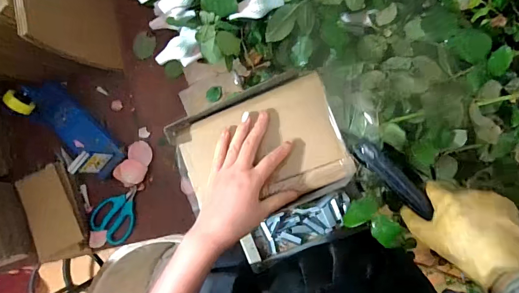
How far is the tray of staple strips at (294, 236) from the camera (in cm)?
61.6
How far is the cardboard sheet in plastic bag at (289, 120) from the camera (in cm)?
48.9
